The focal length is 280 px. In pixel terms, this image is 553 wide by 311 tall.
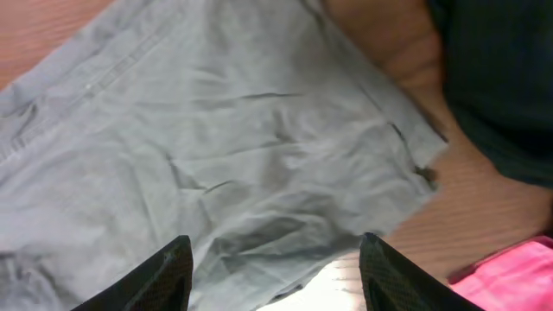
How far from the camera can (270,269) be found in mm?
258

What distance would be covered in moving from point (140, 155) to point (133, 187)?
0.104 ft

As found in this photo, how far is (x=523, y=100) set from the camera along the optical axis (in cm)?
20.7

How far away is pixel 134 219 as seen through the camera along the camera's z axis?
0.276 metres

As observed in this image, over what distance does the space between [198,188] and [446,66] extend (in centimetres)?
23.7

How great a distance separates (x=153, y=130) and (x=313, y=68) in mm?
159

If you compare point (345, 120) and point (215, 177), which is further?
point (215, 177)

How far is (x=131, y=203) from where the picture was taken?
27.5 centimetres

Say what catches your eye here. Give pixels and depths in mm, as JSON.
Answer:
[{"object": "grey cloth", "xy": [216, 148], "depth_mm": 259}]

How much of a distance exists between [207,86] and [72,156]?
161 mm

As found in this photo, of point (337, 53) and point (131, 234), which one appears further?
point (131, 234)

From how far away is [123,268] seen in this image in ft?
0.922

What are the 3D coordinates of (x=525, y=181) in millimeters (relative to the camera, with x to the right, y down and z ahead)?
(195, 21, 215)

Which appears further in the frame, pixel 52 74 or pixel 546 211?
pixel 52 74

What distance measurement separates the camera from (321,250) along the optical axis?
250 millimetres

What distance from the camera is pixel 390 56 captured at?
0.231 metres

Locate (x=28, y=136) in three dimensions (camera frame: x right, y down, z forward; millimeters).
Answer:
(-256, -18, 289)

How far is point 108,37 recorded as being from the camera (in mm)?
269
